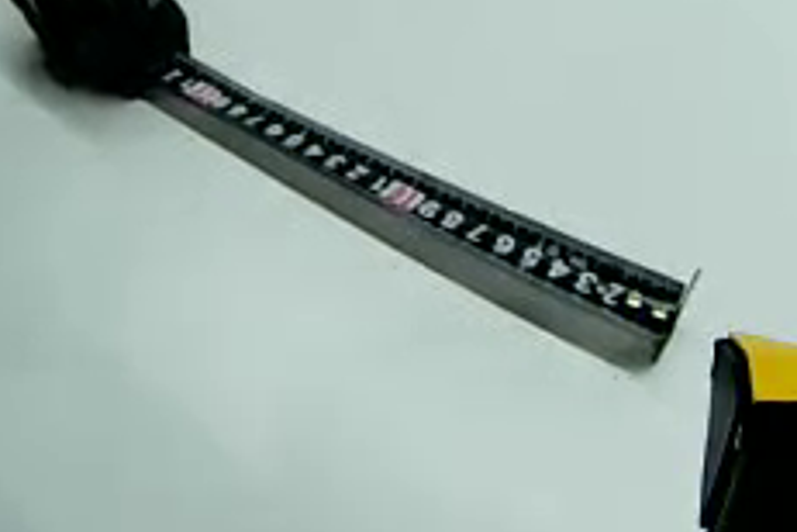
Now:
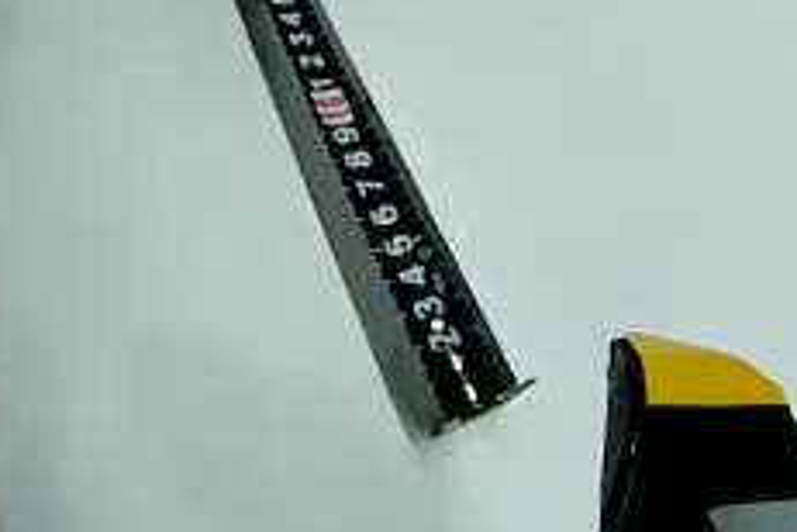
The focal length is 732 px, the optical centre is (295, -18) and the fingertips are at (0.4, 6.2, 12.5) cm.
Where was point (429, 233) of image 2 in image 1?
[546, 235]
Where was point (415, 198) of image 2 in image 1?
[516, 219]
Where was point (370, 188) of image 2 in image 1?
[479, 232]
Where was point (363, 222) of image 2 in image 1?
[496, 257]
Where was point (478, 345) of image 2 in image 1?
[637, 281]
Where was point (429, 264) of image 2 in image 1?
[562, 255]
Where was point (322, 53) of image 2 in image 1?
[360, 163]
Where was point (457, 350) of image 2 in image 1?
[627, 294]
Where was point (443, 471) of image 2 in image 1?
[664, 383]
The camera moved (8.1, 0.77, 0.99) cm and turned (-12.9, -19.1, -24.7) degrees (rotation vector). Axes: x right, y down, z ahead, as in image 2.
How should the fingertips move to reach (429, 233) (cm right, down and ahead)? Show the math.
Match in image 1: (546, 235)
Lens distortion: noticeable, but triangulation still works here
Corrected for the turn = (546, 235) rotated by (12.9, 19.1, 24.7) degrees = (711, 231)
Shift in x = 711 - 429 = 282 px
Pixels from centre = 711 - 295 = 416 px
Depth = (focal length * move right - pixels from centre * move ahead) / shift = (732 * 8.1 - 416 * 0.99) / 282 = (5929.2 - 411.84) / 282 = 5517.36 / 282 = 19.6 cm
Right of the camera: about 3.8 cm
Down from the camera: about 7.1 cm
Offset = (right, down, depth) - fingertips = (3.8, 7.1, 19.6) - (0.4, 6.2, 12.5) = (3.4, 0.9, 7.1) cm
Between the fingers? no
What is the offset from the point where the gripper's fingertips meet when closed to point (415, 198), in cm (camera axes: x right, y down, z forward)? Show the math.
Match in image 1: (516, 219)
Lens distortion: noticeable, but triangulation still works here
Corrected for the turn = (516, 219) rotated by (12.9, 19.1, 24.7) degrees = (688, 200)
Shift in x = 688 - 415 = 273 px
Pixels from centre = 688 - 295 = 393 px
Depth = (focal length * move right - pixels from centre * move ahead) / shift = (732 * 8.1 - 393 * 0.99) / 273 = (5929.2 - 389.07) / 273 = 5540.13 / 273 = 20.3 cm
Right of the camera: about 3.5 cm
Down from the camera: about 6.2 cm
Offset = (right, down, depth) - fingertips = (3.5, 6.2, 20.3) - (0.4, 6.2, 12.5) = (3.1, 0.0, 7.8) cm
Between the fingers? no
